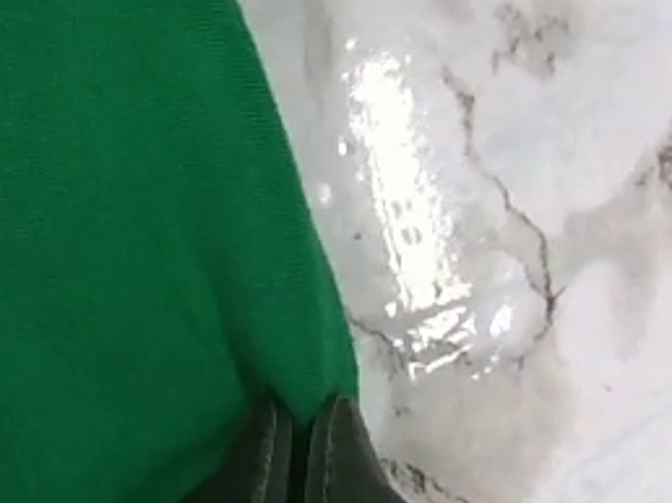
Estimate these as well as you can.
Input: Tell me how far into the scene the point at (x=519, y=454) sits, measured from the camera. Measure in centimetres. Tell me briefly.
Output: Maybe 21.0 centimetres.
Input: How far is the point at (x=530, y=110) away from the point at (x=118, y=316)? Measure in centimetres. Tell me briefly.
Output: roughly 9.1 centimetres
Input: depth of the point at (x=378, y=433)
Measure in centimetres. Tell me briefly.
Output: Around 20.0 centimetres.
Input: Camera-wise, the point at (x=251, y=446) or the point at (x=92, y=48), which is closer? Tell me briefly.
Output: The point at (x=251, y=446) is closer.
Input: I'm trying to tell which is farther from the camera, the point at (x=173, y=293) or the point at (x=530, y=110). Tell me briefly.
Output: I'd go with the point at (x=530, y=110).
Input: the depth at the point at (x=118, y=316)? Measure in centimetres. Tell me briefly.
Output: Close to 15.0 centimetres.
